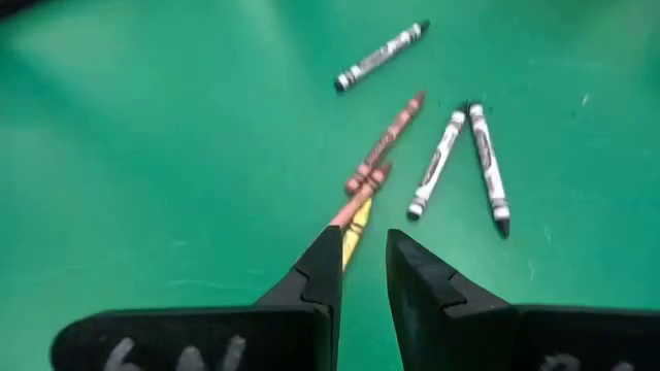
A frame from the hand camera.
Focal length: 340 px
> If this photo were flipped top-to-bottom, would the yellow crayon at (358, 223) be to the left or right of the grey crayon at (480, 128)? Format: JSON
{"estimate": "left"}
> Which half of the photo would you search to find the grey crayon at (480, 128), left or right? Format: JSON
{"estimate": "right"}
